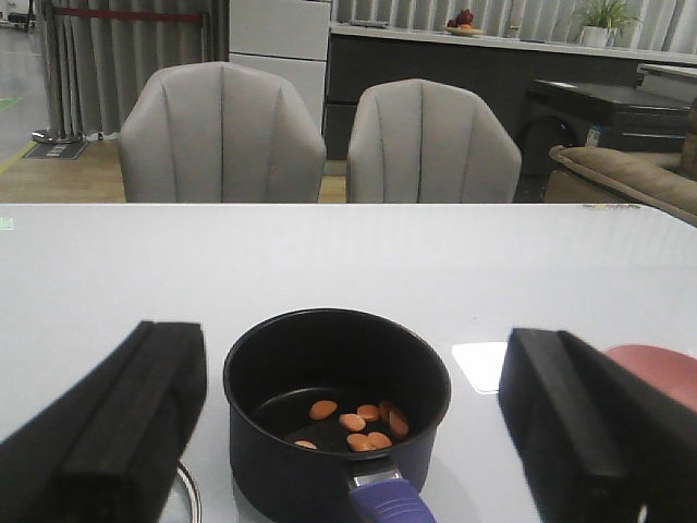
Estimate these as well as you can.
In the comparison between the surface at (x=355, y=408) and the surface at (x=353, y=180), the closer to the camera is the surface at (x=355, y=408).
Between the surface at (x=425, y=355) and the surface at (x=622, y=385), the nearer to the camera turns out to be the surface at (x=622, y=385).
The surface at (x=258, y=236) appears at a camera distance of 31.7 inches.
Between the surface at (x=251, y=344) and the surface at (x=560, y=274), the one that lies farther from the camera is the surface at (x=560, y=274).
Taking depth into account, the surface at (x=251, y=344) and the surface at (x=425, y=355) are 5.6 inches apart.
In the real scene, the surface at (x=622, y=385) and the surface at (x=353, y=180) are separated by 48.5 inches, point to point.
